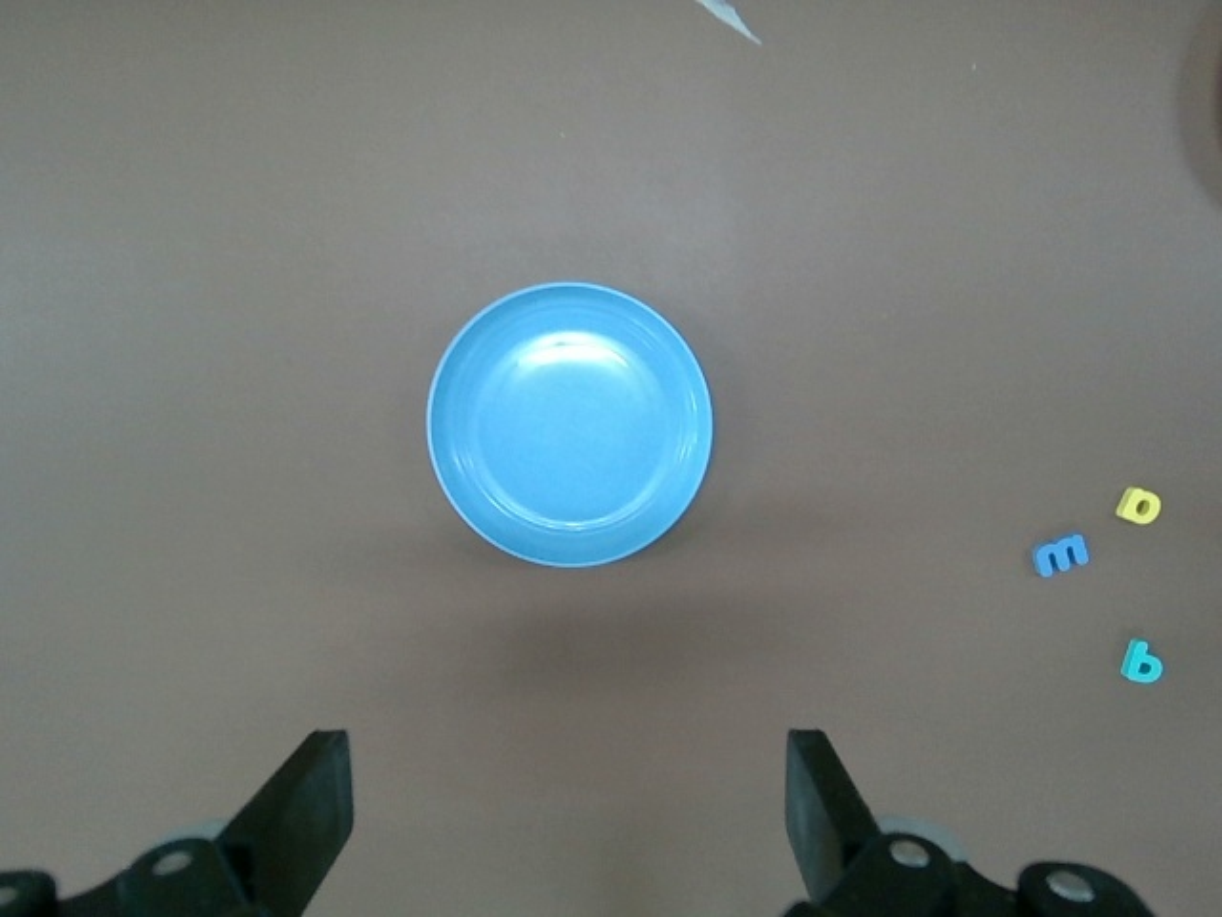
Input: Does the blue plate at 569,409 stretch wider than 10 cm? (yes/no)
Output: yes
